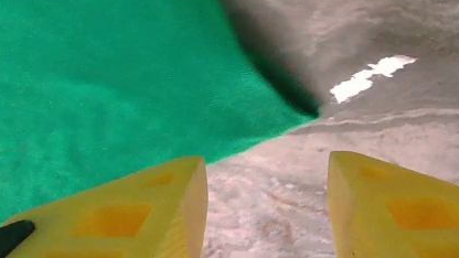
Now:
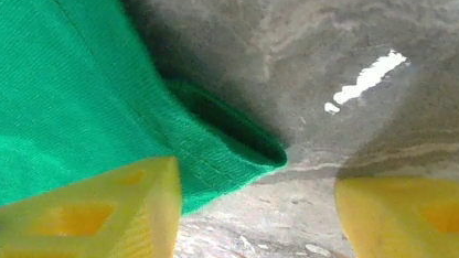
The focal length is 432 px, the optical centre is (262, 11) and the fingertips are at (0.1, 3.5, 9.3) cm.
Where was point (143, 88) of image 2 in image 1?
[218, 55]
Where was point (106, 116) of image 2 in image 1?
[184, 74]
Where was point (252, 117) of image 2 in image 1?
[298, 81]
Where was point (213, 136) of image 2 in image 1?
[266, 94]
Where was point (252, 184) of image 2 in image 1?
[290, 133]
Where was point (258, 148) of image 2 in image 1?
[299, 105]
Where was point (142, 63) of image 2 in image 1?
[224, 34]
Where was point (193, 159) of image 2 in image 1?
[248, 111]
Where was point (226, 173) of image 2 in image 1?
[271, 123]
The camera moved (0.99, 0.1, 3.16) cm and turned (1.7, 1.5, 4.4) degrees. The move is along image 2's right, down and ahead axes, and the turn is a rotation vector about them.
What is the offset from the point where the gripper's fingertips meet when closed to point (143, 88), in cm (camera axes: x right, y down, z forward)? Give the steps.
Same point in image 1: (218, 55)
Lens distortion: small
Without the rotation = (218, 55) rotated by (-1.7, -1.5, -4.4) degrees = (210, 72)
Disparity in x = 210 - 143 = 67 px
Pixels from centre = 210 - 262 = -52 px
Depth = (focal length * move right - pixels from centre * move ahead) / disparity = (432 * 0.99 - (-52) * 3.16) / 67 = (427.68 - (-164.32)) / 67 = 592 / 67 = 8.8 cm
Right of the camera = (x - centre x) * depth / focal length = (143 - 262) * 8.8 / 432 = -2.4 cm
Down from the camera = (y - centre y) * depth / focal length = (88 - 11) * 8.8 / 432 = 1.6 cm
Offset = (right, down, depth) - fingertips = (-2.4, 1.6, 8.8) - (0.1, 3.5, 9.3) = (-2.5, -1.9, -0.5) cm
Would the fingertips close on that exact spot? no
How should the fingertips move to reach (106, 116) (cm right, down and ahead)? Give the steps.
Same point in image 1: (184, 74)
Lens distortion: small
Without the rotation = (184, 74) rotated by (-1.7, -1.5, -4.4) degrees = (177, 94)
Disparity in x = 177 - 106 = 71 px
Pixels from centre = 177 - 262 = -85 px
Depth = (focal length * move right - pixels from centre * move ahead) / disparity = (432 * 0.99 - (-85) * 3.16) / 71 = (427.68 - (-268.6)) / 71 = 696.28 / 71 = 9.8 cm
Right of the camera = (x - centre x) * depth / focal length = (106 - 262) * 9.8 / 432 = -3.5 cm
Down from the camera = (y - centre y) * depth / focal length = (116 - 11) * 9.8 / 432 = 2.4 cm
Offset = (right, down, depth) - fingertips = (-3.5, 2.4, 9.8) - (0.1, 3.5, 9.3) = (-3.6, -1.1, 0.5) cm
Would the fingertips close on that exact spot? maybe
